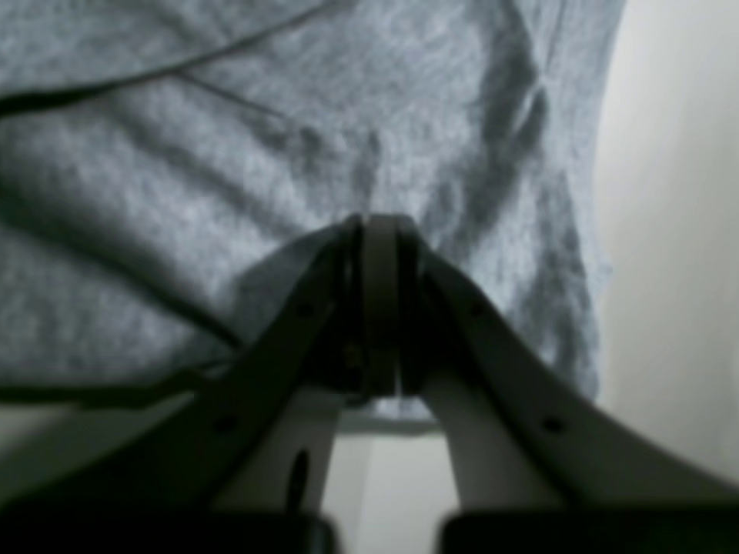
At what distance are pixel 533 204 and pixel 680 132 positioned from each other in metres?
0.102

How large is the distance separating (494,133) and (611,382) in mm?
120

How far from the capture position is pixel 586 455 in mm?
51

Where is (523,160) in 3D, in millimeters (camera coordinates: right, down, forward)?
(53, -40, 142)

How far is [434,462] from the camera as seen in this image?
139mm

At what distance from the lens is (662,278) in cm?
18.8

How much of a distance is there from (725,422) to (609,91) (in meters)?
0.199

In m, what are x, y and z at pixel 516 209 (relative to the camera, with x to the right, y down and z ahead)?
(0.051, -0.023, 0.143)

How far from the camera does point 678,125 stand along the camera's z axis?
18.4 centimetres

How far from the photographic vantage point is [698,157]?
7.61 inches

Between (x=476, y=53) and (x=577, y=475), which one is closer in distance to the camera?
(x=577, y=475)

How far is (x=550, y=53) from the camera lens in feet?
0.482

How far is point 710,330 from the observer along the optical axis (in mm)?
212

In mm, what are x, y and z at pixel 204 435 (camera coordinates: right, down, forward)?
(-22, 21, 57)

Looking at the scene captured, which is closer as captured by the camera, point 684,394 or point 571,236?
point 571,236

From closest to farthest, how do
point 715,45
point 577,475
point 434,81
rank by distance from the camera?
1. point 577,475
2. point 434,81
3. point 715,45

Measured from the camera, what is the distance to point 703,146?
195 millimetres

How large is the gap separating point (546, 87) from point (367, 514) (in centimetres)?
15.3

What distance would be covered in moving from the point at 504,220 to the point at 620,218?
0.220 ft

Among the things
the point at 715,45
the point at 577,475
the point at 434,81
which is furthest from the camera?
the point at 715,45

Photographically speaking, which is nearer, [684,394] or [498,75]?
[498,75]

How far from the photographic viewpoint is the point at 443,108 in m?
0.134

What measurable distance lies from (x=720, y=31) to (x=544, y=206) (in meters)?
0.151
